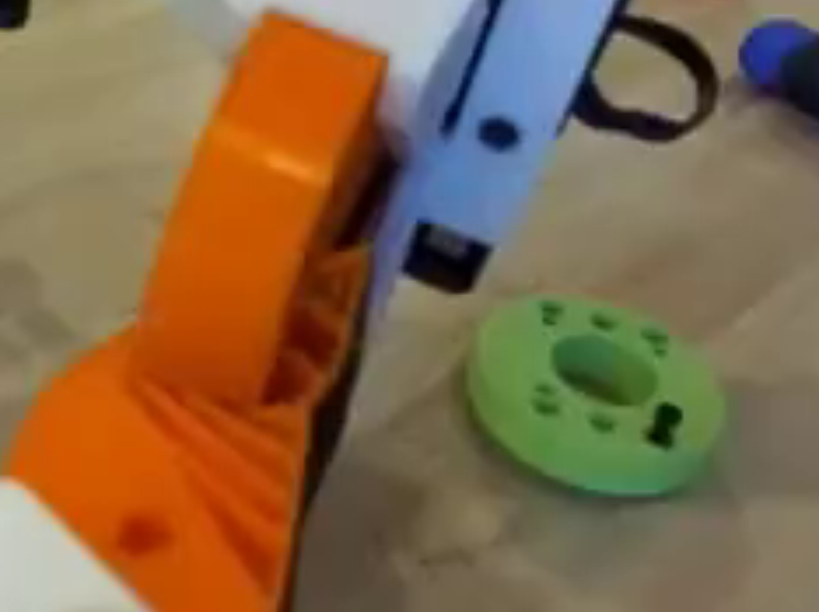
How far should the jaws open to grab the green disc at (600, 403)? [m] Just about 0.08 metres.
